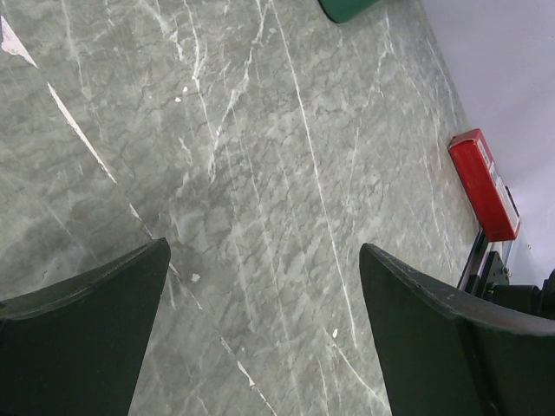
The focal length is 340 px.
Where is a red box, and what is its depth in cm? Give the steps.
Pixel: (490, 198)
Edge pixels: (462, 134), (508, 240)
Apparent span = sqrt((508 - 462)^2 + (240 - 134)^2) = 116 px
Physical span ≈ 19.2 cm
Depth = focal length * physical span / apparent span = 340 * 19.2 / 116 = 56.3 cm
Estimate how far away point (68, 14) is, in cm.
19.6
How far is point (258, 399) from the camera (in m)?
0.235
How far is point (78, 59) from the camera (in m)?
0.195
